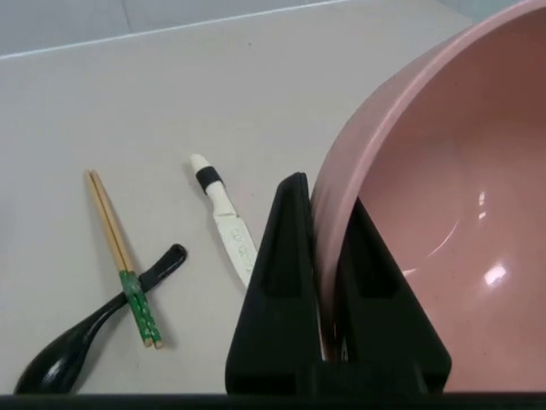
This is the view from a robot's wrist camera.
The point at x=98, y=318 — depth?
About 28.1 cm
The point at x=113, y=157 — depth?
About 45.2 cm
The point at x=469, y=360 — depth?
About 14.6 cm
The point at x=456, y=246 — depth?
About 15.9 cm
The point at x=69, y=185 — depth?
About 41.8 cm
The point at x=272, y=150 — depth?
About 46.3 cm
